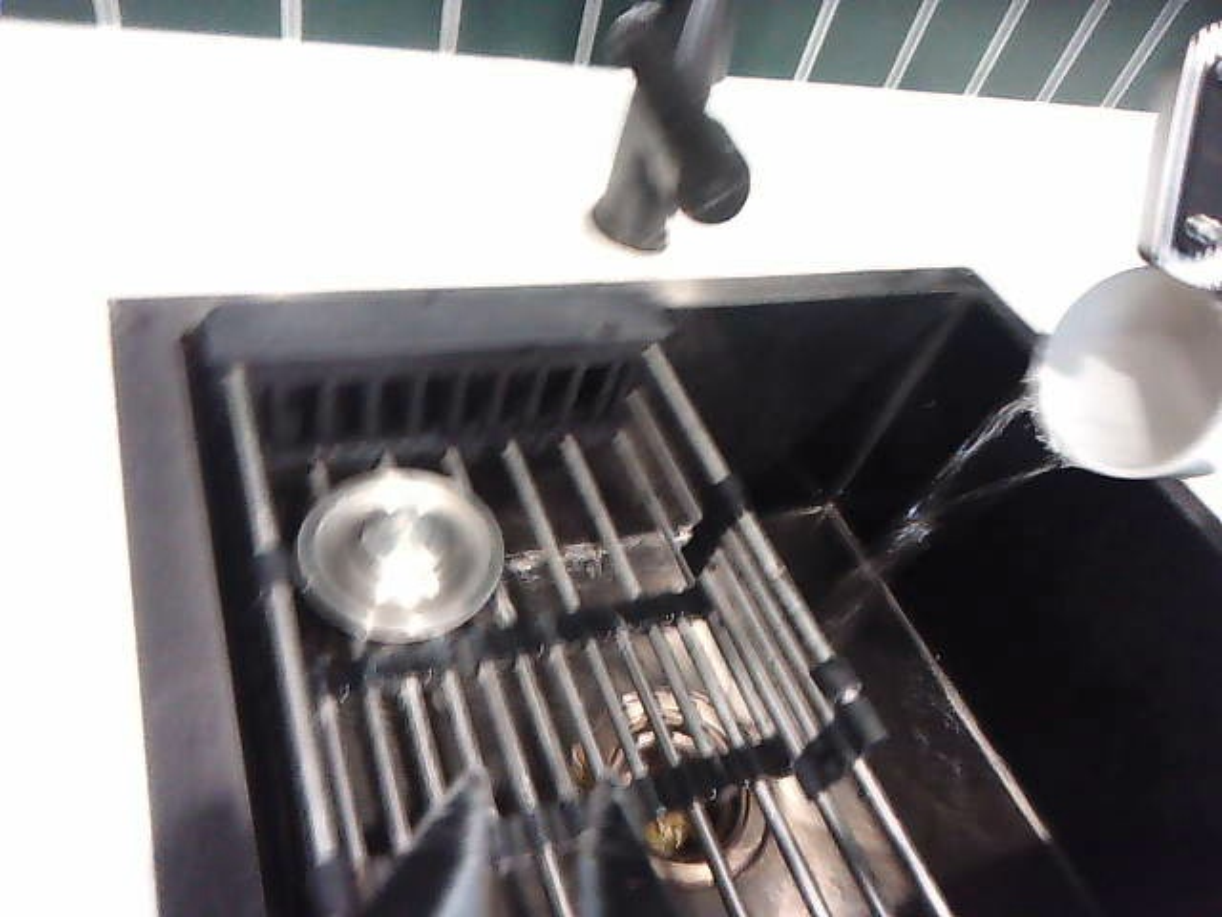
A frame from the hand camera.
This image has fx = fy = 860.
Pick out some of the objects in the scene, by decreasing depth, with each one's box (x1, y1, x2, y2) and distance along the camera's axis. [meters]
1. black sink: [113, 271, 1222, 915]; 0.533 m
2. black faucet: [592, 0, 750, 250]; 0.392 m

